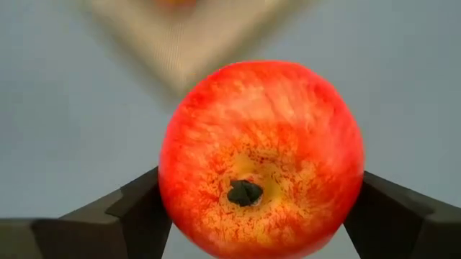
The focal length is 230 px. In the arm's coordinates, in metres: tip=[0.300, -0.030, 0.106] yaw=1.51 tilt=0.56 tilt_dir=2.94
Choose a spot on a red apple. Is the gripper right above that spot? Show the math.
Red apple: at (263, 157)
Spot straight below the gripper: (253, 172)
Gap right in the picture ≈ -0.005 m (as if seen from straight overhead; perspective puts the point's pixel right of the landing spot)
Gap up in the picture ≈ 0.003 m
Picture right, in the arm's axes = (cos(yaw), sin(yaw)) = (cos(1.51), sin(1.51)) = (0.061, 0.998)
Picture up, in the arm's axes = (-sin(yaw), cos(yaw)) = (-0.998, 0.061)
Move = gap right * picture right + gap up * picture up = -0.005 * (0.061, 0.998) + 0.003 * (-0.998, 0.061) = (-0.003, -0.005) m
New position = tip + move = (0.300, -0.030) + (-0.003, -0.005) = (0.297, -0.035) m
Distance to move = sqrt((-0.003)^2 + (-0.005)^2) = 0.006 m
Lined up (within 0.02 m)? 0.006 < 0.02, so yes
